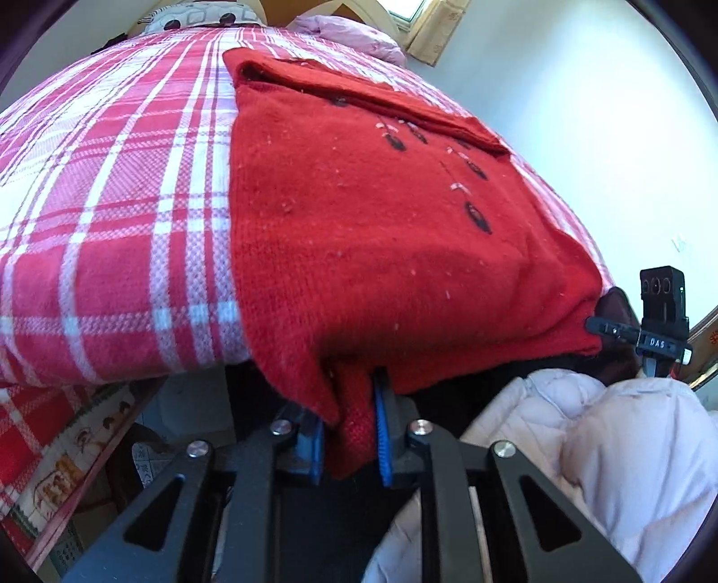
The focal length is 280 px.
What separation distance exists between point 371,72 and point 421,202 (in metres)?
0.623

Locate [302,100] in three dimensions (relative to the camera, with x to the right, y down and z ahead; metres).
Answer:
(-0.039, -0.167, 0.176)

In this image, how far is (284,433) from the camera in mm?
77

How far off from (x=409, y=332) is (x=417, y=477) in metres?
0.062

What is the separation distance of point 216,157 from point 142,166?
4.3 centimetres

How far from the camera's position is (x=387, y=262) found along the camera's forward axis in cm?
11.6

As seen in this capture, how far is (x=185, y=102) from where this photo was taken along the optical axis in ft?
0.477

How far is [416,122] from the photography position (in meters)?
0.253

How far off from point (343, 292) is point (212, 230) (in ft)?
0.196

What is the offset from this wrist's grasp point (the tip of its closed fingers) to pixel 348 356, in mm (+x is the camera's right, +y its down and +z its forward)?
(0, -15, -25)

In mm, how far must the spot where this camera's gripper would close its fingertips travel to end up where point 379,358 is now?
22

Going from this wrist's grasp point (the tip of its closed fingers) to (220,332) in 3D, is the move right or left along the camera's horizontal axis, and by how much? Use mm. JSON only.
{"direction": "left", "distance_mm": 50}

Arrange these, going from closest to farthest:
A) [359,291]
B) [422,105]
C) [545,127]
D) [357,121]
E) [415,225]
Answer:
[359,291] → [415,225] → [357,121] → [422,105] → [545,127]

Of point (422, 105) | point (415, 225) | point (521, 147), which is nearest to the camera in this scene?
point (415, 225)

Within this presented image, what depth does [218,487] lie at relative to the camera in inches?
2.41

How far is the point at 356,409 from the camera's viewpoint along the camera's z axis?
0.311 ft

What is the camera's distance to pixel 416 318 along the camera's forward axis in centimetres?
11.7

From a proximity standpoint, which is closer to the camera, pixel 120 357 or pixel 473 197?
pixel 120 357

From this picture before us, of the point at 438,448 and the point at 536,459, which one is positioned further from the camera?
the point at 536,459

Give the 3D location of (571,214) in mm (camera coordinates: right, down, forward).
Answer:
(526, -216, 470)

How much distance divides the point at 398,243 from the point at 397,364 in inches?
2.23

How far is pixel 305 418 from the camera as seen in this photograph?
8.8cm

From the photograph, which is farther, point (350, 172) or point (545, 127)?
point (545, 127)

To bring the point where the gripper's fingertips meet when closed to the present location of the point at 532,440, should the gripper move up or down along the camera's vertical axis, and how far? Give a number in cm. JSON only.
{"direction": "down", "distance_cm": 5.3}

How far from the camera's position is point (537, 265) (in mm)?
191

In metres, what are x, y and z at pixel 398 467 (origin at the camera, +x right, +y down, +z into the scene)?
(0.014, 0.047, 0.069)
